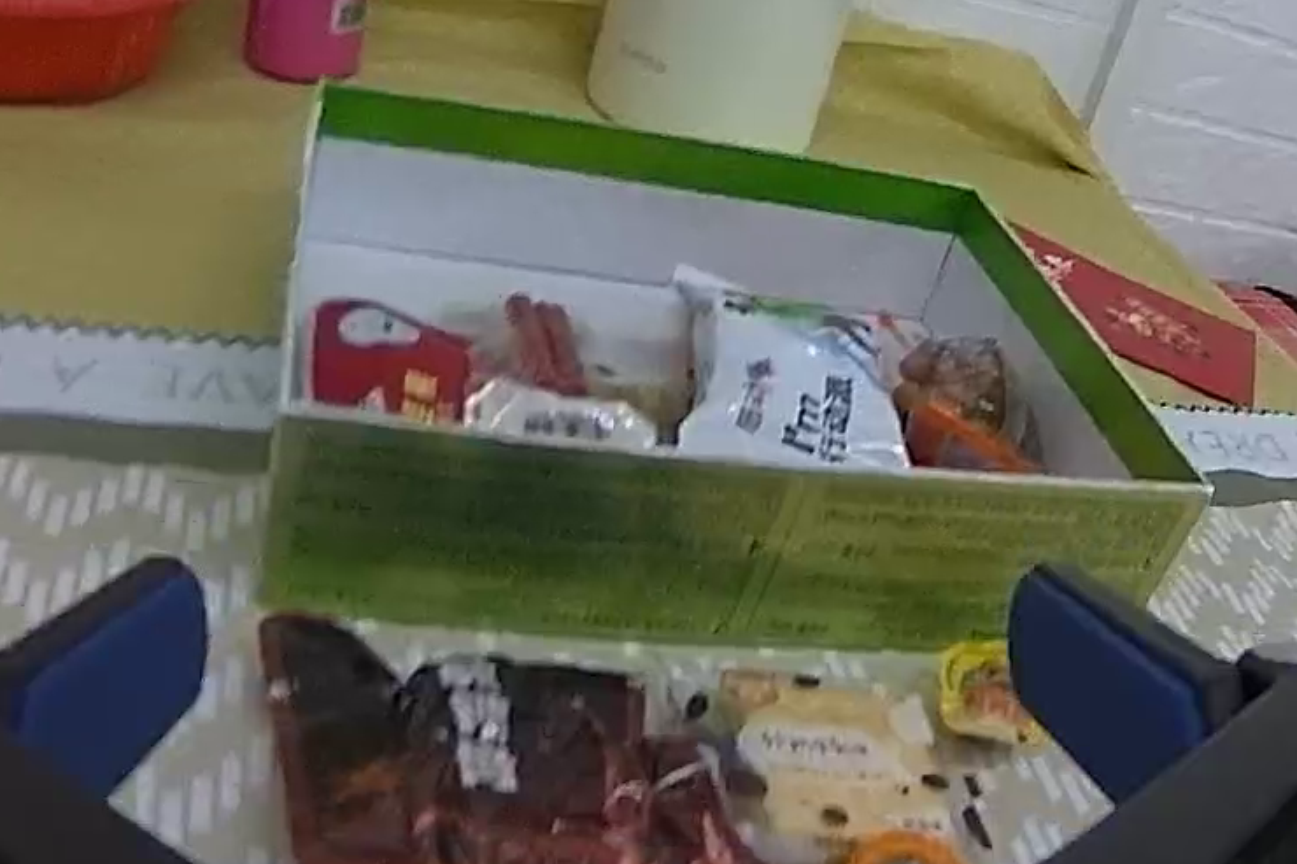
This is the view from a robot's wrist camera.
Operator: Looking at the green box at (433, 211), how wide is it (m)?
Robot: 0.295 m
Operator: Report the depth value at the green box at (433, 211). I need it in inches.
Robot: 20.2 in
